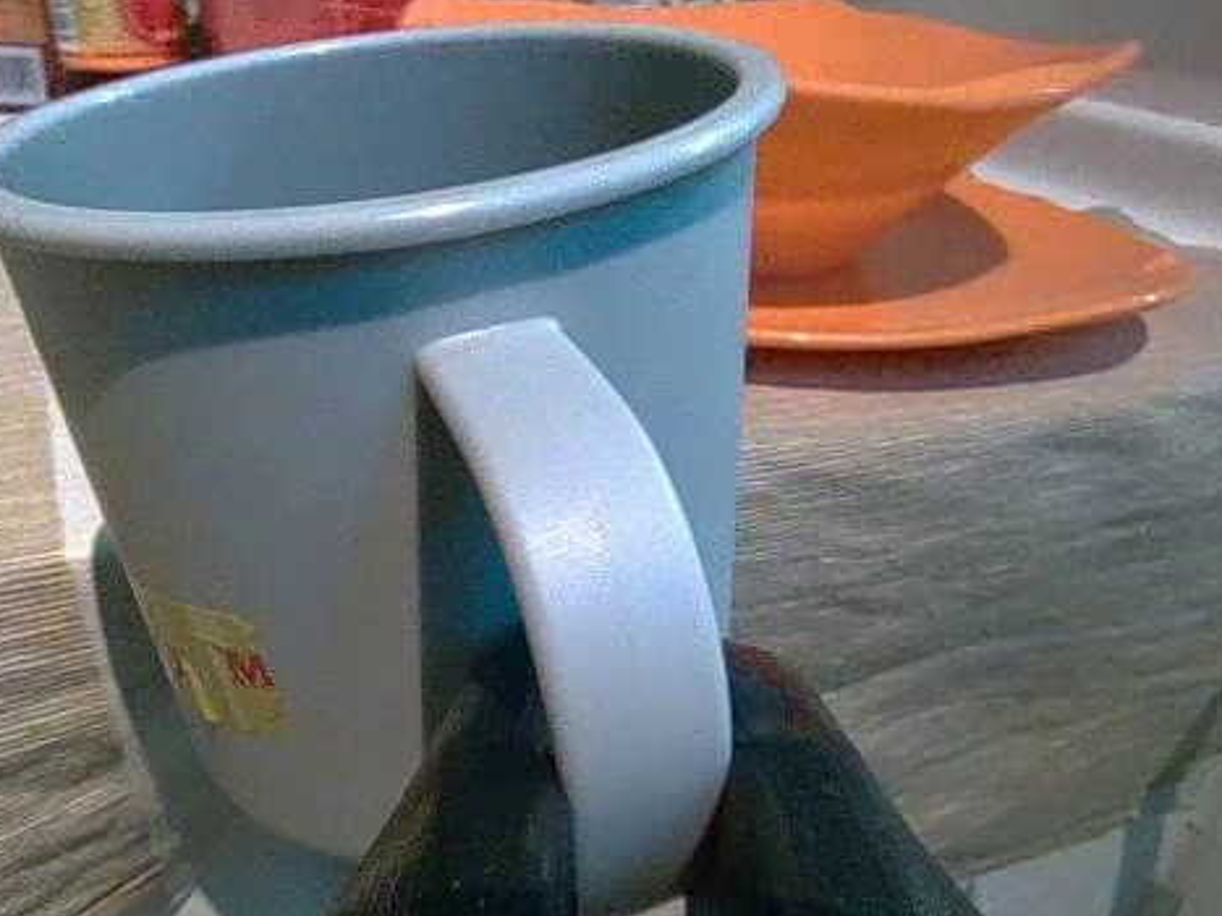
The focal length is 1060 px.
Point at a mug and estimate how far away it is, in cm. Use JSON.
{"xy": [383, 304], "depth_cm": 8.7}
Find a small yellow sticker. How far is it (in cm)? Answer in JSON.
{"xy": [215, 663], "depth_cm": 12.5}
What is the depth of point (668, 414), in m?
0.114
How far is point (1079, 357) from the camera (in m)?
0.271
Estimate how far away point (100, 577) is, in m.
0.181
